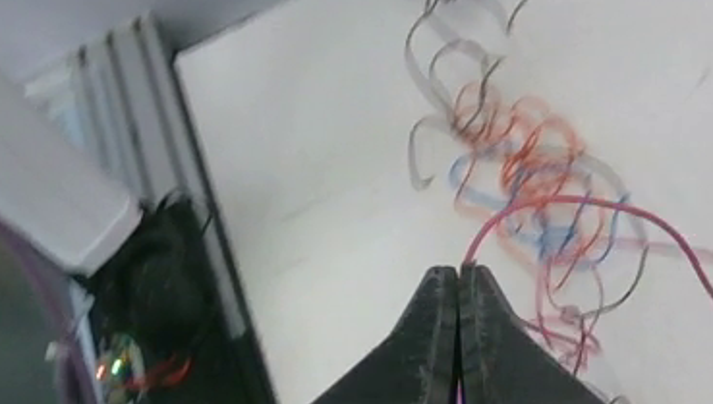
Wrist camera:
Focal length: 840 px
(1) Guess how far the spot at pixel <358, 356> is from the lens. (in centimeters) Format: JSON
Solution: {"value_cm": 60.4}
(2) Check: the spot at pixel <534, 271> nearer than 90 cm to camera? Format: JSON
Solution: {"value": true}
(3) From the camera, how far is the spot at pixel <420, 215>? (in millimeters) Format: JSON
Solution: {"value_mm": 635}
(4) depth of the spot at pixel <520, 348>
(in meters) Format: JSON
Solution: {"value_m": 0.100}
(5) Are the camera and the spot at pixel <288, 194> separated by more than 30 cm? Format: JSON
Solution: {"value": true}
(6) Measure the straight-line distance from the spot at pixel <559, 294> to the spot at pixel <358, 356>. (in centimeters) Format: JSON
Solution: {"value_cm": 15.0}
